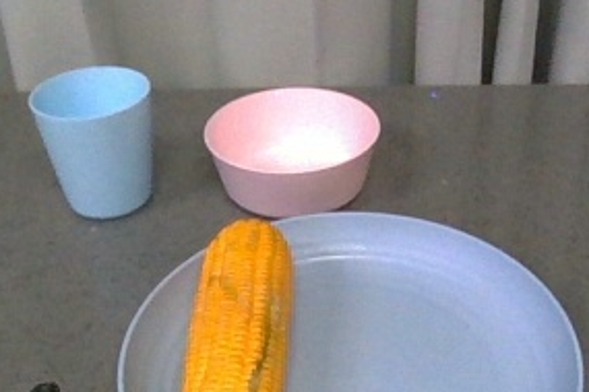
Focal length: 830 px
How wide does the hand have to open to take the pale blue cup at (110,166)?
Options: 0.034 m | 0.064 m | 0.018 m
0.064 m
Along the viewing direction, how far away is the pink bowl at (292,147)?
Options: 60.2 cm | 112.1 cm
60.2 cm
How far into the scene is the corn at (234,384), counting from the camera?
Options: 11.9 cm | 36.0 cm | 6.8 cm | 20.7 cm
36.0 cm
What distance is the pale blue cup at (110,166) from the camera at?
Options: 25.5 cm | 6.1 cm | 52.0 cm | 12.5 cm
52.0 cm
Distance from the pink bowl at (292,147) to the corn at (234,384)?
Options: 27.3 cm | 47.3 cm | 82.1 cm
27.3 cm
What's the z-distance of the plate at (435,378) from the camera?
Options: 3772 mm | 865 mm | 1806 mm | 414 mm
414 mm
